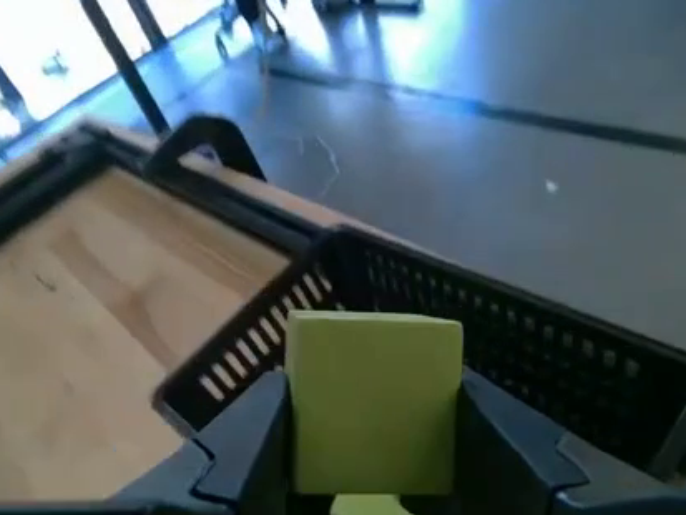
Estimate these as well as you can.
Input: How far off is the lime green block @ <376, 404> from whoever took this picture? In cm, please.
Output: about 9.3cm
